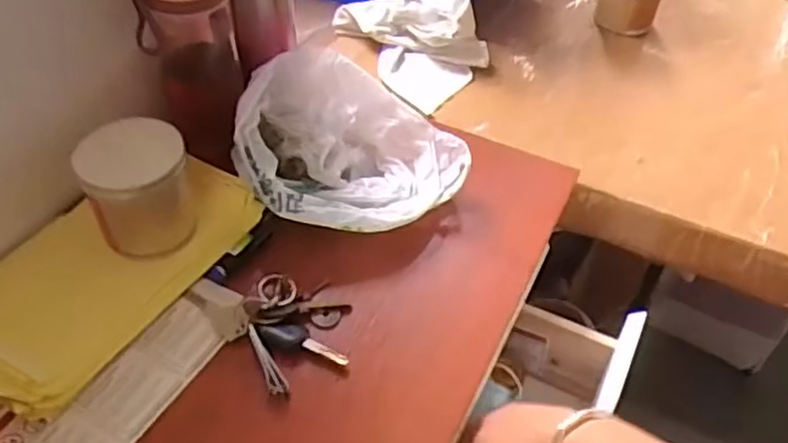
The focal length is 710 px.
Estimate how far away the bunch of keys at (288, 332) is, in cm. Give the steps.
Opposite edges: (285, 275), (285, 395)
Physical size ~ 9.3 cm
Size in pixels = 395 - 275 = 120 px
Distance from the camera = focal length * physical size / size in pixels = 710 * 9.3 / 120 = 55.0 cm
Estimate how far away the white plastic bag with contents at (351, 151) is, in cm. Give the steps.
Opposite edges: (253, 72), (439, 206)
Physical size ~ 20.5 cm
Size in pixels = sqrt((439 - 253)**2 + (206 - 72)**2) = 229 px
Distance from the camera = focal length * physical size / size in pixels = 710 * 20.5 / 229 = 63.6 cm
